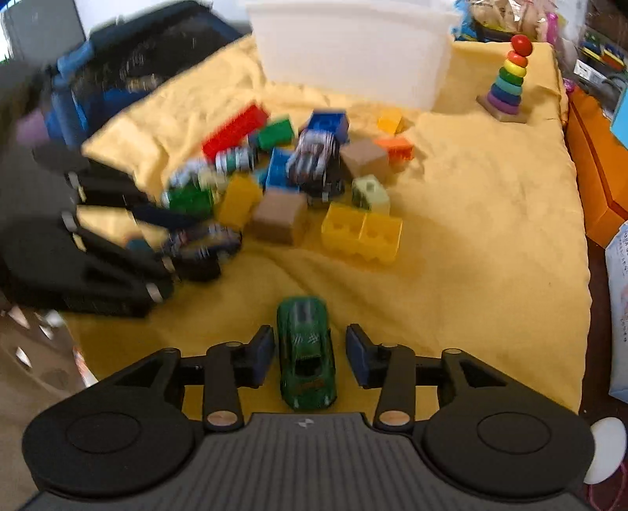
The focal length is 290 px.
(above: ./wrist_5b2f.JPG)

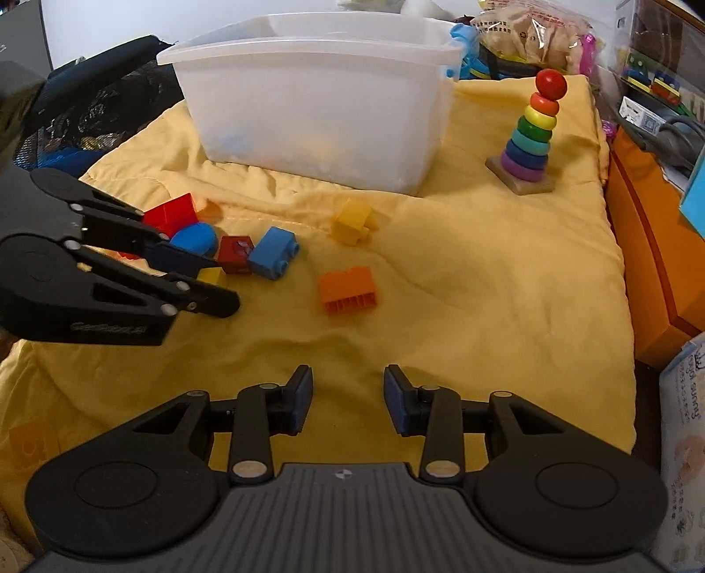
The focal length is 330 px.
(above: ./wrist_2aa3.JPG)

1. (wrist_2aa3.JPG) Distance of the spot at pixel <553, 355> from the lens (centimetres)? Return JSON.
{"result_cm": 16.9}
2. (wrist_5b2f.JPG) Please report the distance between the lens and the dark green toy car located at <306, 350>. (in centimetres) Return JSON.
{"result_cm": 12.5}
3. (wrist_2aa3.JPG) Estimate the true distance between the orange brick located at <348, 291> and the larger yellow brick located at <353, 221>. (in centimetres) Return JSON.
{"result_cm": 5.9}
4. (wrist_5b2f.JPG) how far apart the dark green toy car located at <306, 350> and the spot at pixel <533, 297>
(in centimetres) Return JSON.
{"result_cm": 16.2}
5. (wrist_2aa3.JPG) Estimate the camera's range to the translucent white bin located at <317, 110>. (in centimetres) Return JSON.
{"result_cm": 21.6}
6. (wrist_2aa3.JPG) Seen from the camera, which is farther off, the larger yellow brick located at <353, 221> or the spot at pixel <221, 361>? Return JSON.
{"result": "larger yellow brick located at <353, 221>"}
